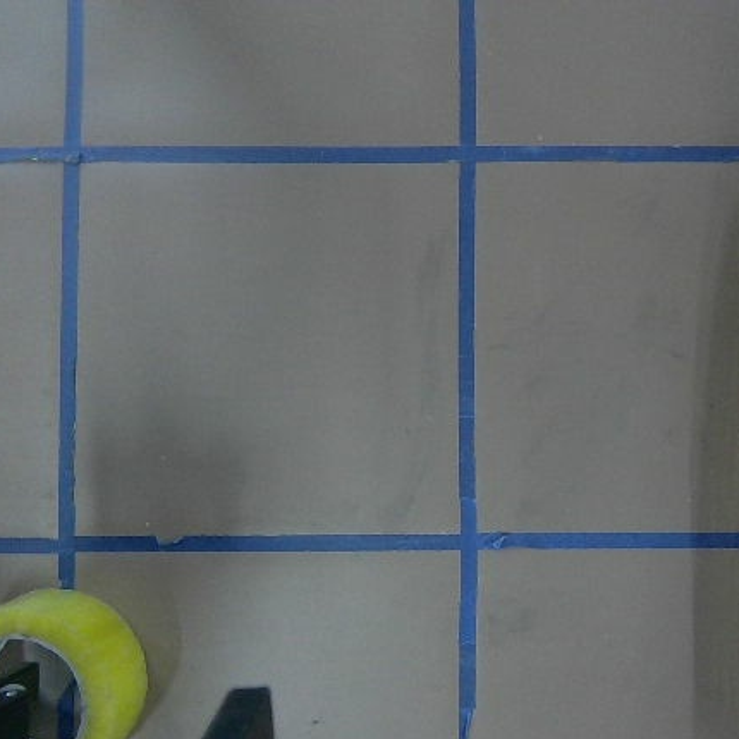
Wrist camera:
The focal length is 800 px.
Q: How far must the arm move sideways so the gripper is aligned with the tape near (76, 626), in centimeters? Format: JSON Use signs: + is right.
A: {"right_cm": -22.3}
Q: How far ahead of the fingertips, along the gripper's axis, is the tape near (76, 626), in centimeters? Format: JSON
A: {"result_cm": 27.2}
